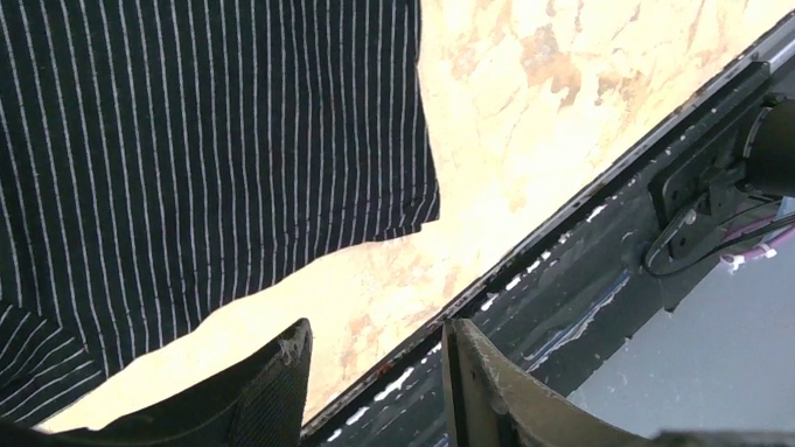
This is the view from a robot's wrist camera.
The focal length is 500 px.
Does the striped cloth @ (171, 128) lie on the left-hand or right-hand side of the gripper? Tell me briefly. Confirmed: left.
How much approach distance remains between the fingertips and the striped cloth @ (171, 128)? A rough figure will do. Tell me briefly. 6 centimetres forward.
